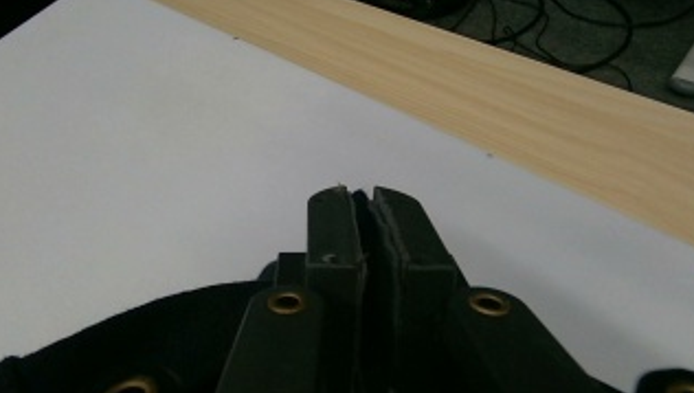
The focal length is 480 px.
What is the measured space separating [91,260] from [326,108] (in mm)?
156

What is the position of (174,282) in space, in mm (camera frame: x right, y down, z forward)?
(-85, 42, 230)

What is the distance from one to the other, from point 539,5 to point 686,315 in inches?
54.19

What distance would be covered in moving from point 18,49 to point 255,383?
0.443m

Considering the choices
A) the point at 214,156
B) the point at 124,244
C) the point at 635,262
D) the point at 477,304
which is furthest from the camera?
the point at 214,156

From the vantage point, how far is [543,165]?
0.267 meters

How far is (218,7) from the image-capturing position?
0.404 m

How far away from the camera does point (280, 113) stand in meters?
0.287

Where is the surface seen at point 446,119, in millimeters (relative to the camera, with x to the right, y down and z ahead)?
(60, -47, 295)

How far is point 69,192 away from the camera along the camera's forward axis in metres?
0.275

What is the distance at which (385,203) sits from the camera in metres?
0.104

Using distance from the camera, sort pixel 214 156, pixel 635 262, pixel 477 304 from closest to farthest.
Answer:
1. pixel 477 304
2. pixel 635 262
3. pixel 214 156

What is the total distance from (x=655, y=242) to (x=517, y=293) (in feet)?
0.206

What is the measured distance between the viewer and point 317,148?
0.267 metres

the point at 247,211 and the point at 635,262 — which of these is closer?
the point at 635,262

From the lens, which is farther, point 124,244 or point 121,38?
point 121,38

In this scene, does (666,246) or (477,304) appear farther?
(666,246)

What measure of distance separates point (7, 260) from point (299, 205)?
6.61 inches

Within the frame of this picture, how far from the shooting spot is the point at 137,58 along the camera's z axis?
34.3cm

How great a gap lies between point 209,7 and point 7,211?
23.6 cm

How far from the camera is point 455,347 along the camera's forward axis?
0.070 meters

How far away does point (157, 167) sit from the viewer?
0.276m

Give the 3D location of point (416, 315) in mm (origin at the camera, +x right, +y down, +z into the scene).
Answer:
(11, 19, 79)
